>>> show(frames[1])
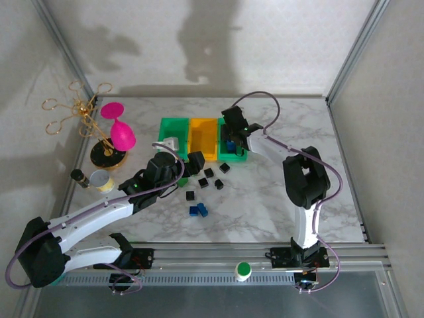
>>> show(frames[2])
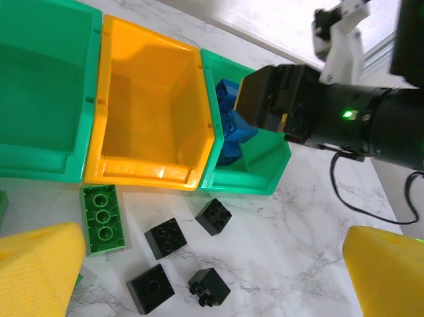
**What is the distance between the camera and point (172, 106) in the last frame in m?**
0.372m

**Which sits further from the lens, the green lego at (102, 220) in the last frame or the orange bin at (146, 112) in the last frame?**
the orange bin

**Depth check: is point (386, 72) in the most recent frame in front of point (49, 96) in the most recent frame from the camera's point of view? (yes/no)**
no

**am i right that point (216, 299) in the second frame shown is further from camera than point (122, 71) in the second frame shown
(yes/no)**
no

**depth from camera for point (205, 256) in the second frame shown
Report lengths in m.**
0.303m

